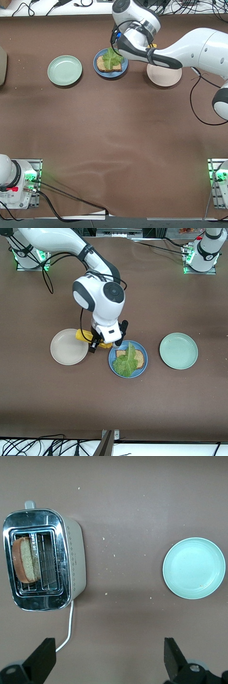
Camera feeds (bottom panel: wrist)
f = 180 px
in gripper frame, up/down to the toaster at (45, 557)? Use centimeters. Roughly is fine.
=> 7cm up.
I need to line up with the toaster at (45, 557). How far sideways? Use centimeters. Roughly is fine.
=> 19cm to the left.
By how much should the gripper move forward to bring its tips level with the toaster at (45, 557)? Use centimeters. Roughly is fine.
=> 31cm.
